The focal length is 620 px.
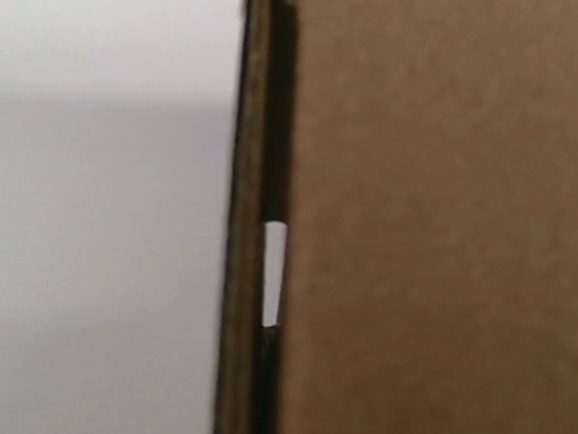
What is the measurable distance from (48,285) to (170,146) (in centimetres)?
6.8

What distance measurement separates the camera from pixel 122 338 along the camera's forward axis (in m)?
0.174

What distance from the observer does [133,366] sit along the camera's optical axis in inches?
6.70

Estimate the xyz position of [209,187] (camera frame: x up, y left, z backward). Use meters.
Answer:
(0.010, 0.027, -0.213)

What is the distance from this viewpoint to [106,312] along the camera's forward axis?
0.578 ft

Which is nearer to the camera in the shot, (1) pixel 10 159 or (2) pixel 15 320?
(2) pixel 15 320

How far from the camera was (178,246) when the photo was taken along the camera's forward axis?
7.73 inches

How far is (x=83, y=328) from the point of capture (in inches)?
6.73

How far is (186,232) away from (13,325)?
0.199 feet

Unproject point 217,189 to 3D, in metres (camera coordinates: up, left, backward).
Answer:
(0.009, 0.025, -0.214)

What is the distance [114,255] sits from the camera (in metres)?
0.187

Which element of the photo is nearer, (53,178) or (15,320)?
(15,320)

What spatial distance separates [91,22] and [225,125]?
0.066 metres

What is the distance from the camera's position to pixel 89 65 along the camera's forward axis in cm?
22.4

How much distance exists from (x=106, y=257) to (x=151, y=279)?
0.050 ft

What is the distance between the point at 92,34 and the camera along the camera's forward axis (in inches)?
9.16

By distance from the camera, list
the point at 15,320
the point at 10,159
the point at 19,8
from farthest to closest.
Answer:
1. the point at 19,8
2. the point at 10,159
3. the point at 15,320

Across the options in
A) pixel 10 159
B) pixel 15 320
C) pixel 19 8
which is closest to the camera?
pixel 15 320

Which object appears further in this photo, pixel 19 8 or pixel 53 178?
pixel 19 8

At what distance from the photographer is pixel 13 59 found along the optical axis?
0.213 metres

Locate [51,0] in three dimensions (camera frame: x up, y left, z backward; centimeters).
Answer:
(8.3, 9.1, -23.5)
